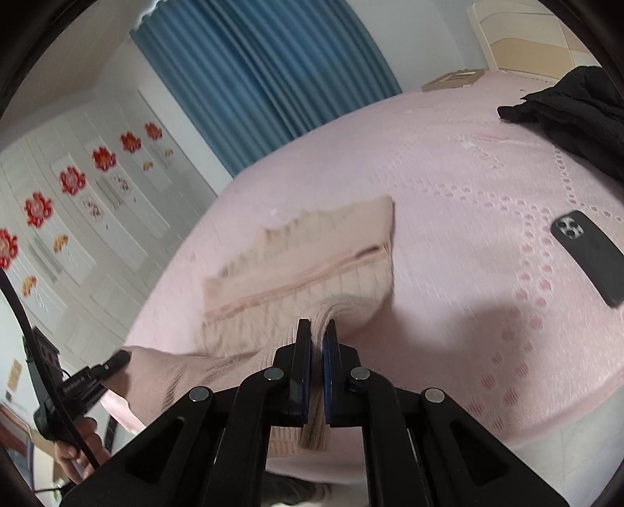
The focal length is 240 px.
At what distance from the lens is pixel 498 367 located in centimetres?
15.5

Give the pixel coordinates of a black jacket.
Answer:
[577,109]

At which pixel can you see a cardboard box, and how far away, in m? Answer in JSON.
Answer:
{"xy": [452, 79], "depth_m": 0.956}

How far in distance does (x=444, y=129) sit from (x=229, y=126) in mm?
2154

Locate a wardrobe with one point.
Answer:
[70, 218]

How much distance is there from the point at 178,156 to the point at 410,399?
2915mm

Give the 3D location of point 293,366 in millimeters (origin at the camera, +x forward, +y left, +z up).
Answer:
(87, 9, -39)

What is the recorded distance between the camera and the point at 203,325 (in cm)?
43.2

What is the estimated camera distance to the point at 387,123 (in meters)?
0.815

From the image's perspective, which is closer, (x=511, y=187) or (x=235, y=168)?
(x=511, y=187)

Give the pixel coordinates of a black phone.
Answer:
(590, 256)

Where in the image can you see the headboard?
(526, 35)

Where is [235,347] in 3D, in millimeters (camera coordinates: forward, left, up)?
(343, 126, -126)

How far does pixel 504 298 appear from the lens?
7.62 inches

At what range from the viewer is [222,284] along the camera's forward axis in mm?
499

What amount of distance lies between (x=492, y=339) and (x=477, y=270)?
0.090m

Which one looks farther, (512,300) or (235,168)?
(235,168)

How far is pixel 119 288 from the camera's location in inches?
50.89

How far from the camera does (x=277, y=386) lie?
0.073 m

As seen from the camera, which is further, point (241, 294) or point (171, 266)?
point (171, 266)

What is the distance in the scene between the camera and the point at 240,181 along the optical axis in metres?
1.436

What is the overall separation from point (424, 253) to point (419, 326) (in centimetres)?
11.2
